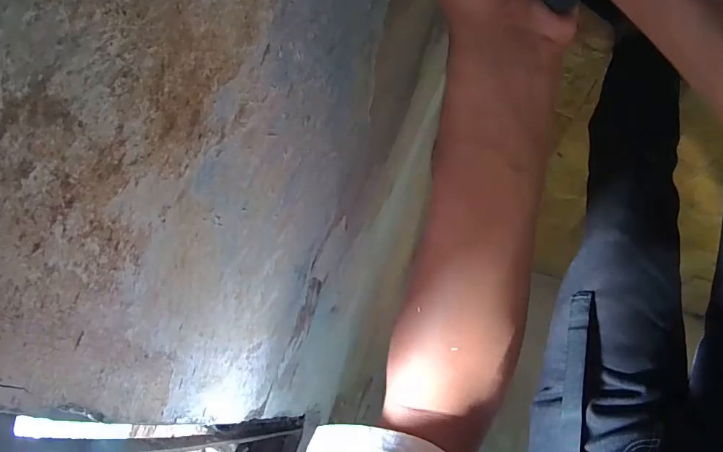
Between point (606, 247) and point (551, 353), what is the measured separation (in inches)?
5.59

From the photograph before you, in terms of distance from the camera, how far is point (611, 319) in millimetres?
430

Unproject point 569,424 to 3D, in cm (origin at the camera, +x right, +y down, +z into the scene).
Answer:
(20.3, 21.6, 39.9)

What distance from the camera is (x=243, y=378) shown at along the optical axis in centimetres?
32.4

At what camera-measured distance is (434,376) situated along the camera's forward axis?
26.2 centimetres

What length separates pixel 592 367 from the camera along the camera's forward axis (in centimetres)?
41.2

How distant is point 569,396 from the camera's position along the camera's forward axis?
41.1cm

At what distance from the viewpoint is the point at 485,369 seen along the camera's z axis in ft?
0.839

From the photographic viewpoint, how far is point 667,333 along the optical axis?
40.9cm

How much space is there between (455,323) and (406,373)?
5.7 cm

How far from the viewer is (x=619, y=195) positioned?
1.599 feet

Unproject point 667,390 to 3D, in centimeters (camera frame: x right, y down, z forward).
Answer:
(31.3, 19.2, 37.5)

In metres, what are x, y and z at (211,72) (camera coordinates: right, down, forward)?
(-0.063, -0.059, 0.167)

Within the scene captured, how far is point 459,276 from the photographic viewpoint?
23.4 cm
